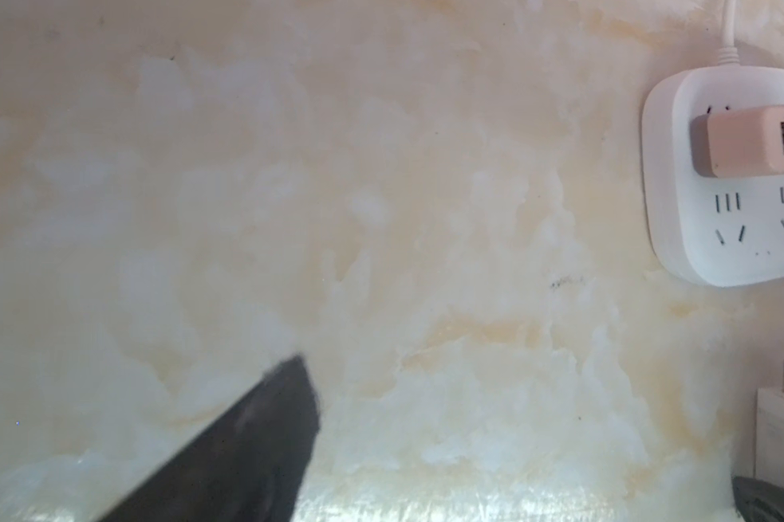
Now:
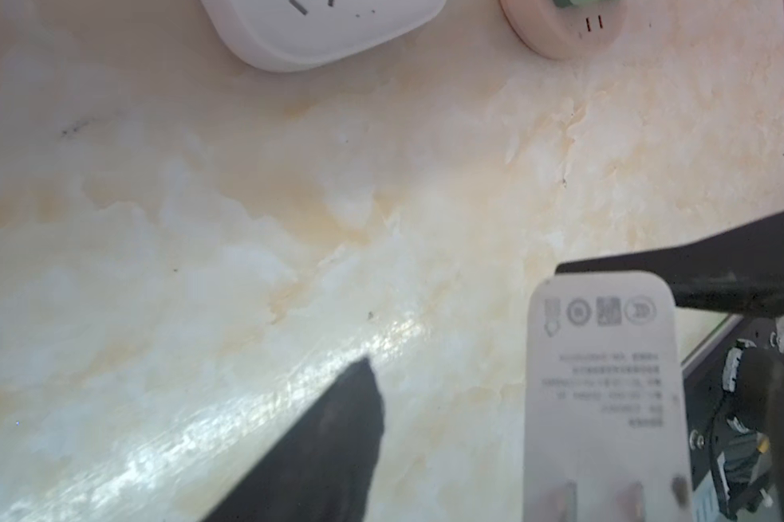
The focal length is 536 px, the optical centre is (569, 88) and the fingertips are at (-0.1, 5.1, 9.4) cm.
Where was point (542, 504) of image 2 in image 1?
out of view
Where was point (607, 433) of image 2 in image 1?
out of view
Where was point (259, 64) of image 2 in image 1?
[677, 273]
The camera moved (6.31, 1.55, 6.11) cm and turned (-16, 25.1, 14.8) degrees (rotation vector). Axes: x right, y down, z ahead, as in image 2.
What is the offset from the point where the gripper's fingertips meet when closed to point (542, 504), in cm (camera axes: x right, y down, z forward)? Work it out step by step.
Match in image 1: out of view, so can't triangulate
Depth ≈ 10.0 cm
Right of the camera ≈ -0.5 cm
Down from the camera ≈ 7.2 cm
Offset = (right, down, depth) − fingertips = (-0.5, 7.2, 10.0) − (-0.1, 5.1, 9.4) = (-0.4, 2.1, 0.6) cm
Between the fingers? no
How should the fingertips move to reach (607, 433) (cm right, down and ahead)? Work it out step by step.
Match in image 1: out of view, so can't triangulate
Depth ≈ 10.3 cm
Right of the camera ≈ 0.7 cm
Down from the camera ≈ 6.2 cm
Offset = (right, down, depth) − fingertips = (0.7, 6.2, 10.3) − (-0.1, 5.1, 9.4) = (0.8, 1.1, 0.9) cm
Between the fingers? maybe
